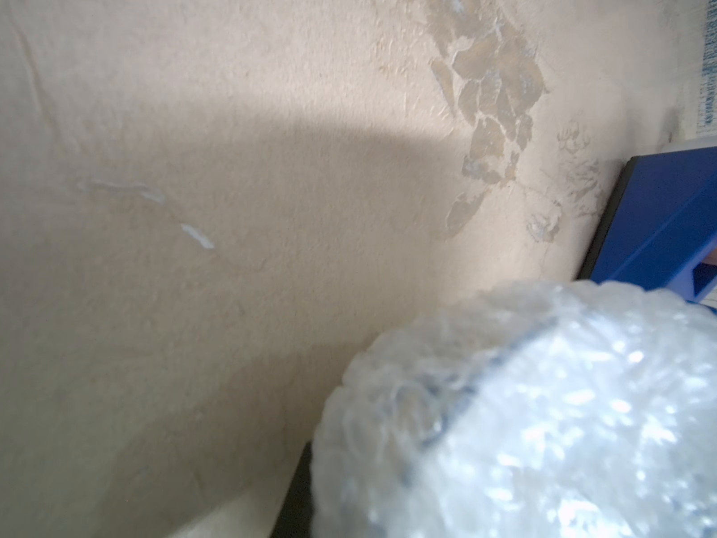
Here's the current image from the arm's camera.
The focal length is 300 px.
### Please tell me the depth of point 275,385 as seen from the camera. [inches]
about 3.8 inches

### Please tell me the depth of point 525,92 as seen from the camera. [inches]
about 6.3 inches

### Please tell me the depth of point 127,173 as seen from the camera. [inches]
about 2.7 inches

